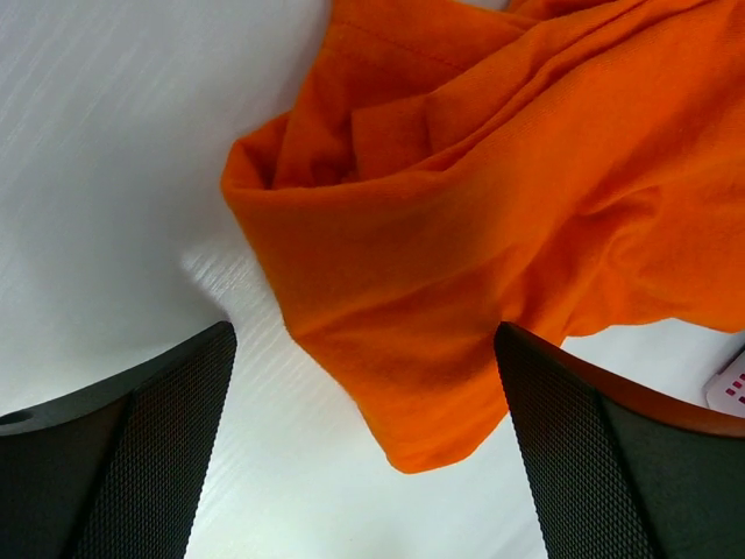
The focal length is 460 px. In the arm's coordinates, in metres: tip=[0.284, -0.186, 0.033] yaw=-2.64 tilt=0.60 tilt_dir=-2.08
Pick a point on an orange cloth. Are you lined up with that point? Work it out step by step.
Orange cloth: pixel (531, 165)
Going straight down, the gripper lands at: (363, 338)
Gap right in the picture: about 0.038 m
Gap up in the picture: about 0.058 m
Picture right, in the arm's axes = (cos(yaw), sin(yaw)) = (cos(-2.64), sin(-2.64)) = (-0.877, -0.481)
Picture up, in the arm's axes = (-sin(yaw), cos(yaw)) = (0.481, -0.877)
Move = gap right * picture right + gap up * picture up = 0.038 * (-0.877, -0.481) + 0.058 * (0.481, -0.877) = (-0.005, -0.069) m
Target = tip + move = (0.284, -0.186) + (-0.005, -0.069) = (0.279, -0.255) m
Distance to move = sqrt((-0.005)^2 + (-0.069)^2) = 0.069 m
Lined up (within 0.02 m)? 0.069 >= 0.02, so no
